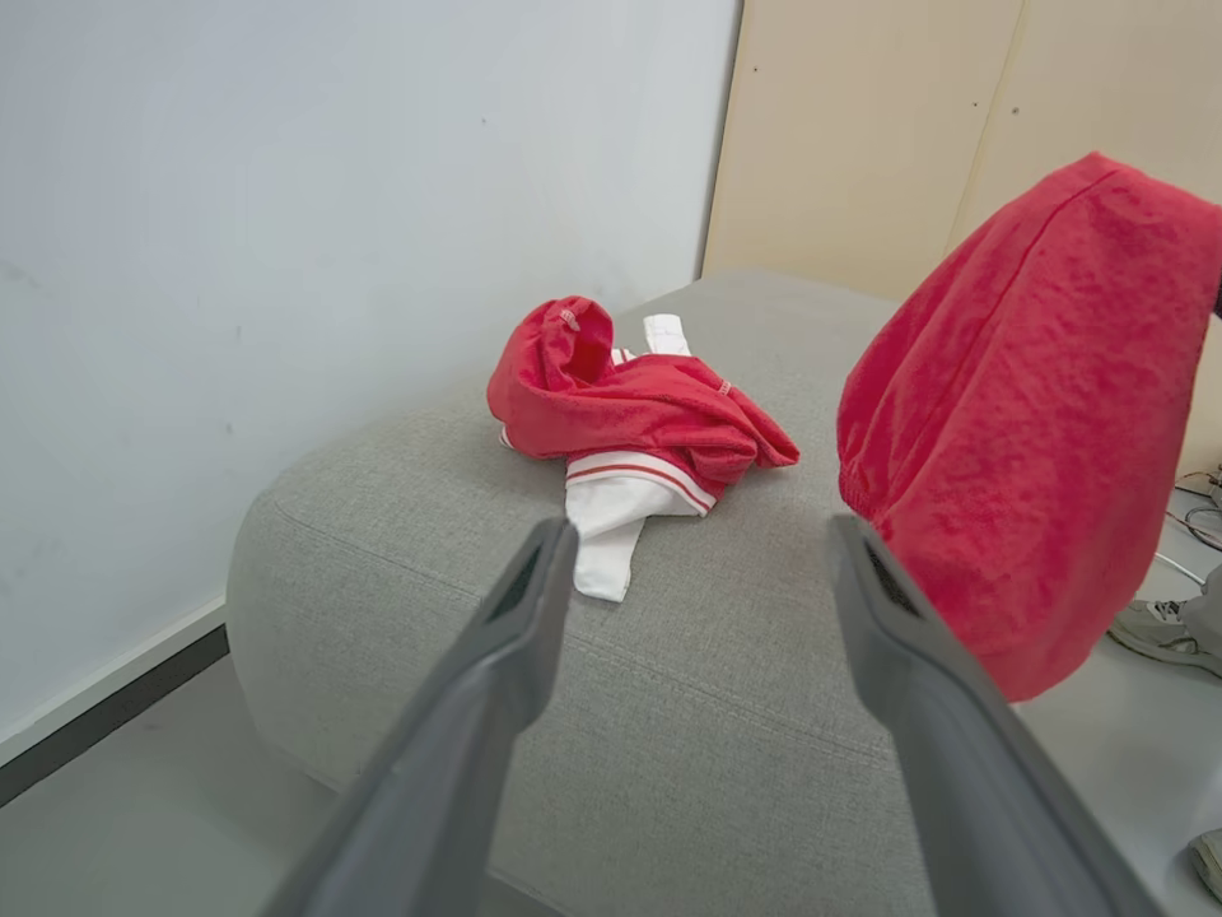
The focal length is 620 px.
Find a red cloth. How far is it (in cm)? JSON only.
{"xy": [1022, 377], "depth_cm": 21.3}
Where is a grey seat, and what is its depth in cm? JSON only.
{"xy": [705, 800], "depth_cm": 33.4}
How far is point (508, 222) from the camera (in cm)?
90.2
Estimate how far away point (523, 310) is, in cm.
100.4
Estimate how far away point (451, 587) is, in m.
0.382
